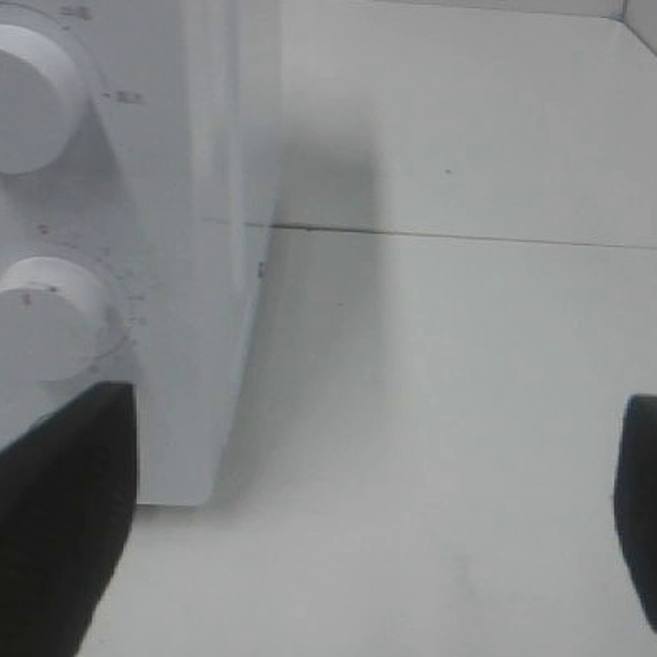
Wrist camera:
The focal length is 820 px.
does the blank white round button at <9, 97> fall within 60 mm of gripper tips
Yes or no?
no
